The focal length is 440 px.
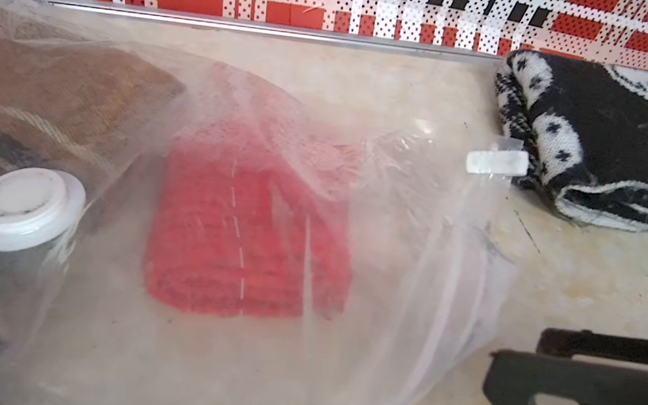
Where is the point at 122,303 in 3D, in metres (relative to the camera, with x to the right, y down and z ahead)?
(-0.116, 0.055, 0.248)

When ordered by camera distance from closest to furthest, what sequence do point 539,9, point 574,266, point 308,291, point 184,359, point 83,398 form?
point 83,398, point 184,359, point 308,291, point 574,266, point 539,9

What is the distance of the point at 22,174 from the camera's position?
23.3 centimetres

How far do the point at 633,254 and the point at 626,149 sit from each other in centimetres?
8.8

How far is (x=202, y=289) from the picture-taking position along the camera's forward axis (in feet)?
0.85

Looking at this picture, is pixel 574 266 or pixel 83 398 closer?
pixel 83 398

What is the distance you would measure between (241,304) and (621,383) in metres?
0.19

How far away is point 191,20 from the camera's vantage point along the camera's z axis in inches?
18.72

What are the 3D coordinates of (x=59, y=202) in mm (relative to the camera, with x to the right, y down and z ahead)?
(-141, 0, 230)

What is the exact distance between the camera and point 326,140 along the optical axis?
14.90 inches

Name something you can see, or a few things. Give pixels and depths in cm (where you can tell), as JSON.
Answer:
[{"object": "red scarf", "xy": [245, 235]}, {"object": "black scarf", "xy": [631, 139], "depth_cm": 41.0}]

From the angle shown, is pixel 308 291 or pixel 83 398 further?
pixel 308 291

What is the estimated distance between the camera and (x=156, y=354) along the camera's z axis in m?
0.24

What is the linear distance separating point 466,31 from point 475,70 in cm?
7.3

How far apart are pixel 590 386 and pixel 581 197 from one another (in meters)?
0.30

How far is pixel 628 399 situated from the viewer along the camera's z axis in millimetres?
123

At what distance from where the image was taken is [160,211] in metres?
0.28

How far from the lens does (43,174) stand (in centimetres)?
23.6
